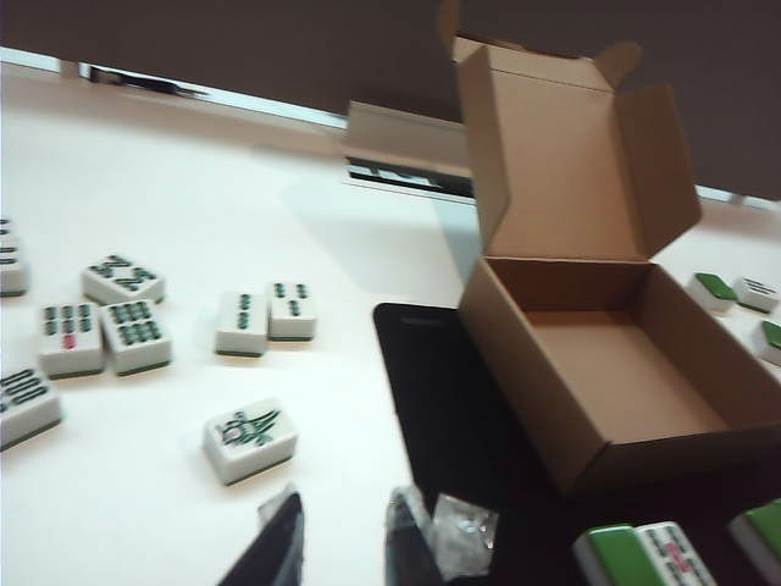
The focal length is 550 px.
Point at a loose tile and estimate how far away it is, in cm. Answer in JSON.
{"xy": [248, 438], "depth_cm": 30.7}
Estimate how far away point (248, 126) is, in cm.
66.9
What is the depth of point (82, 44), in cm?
62.1
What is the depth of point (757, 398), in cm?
43.5
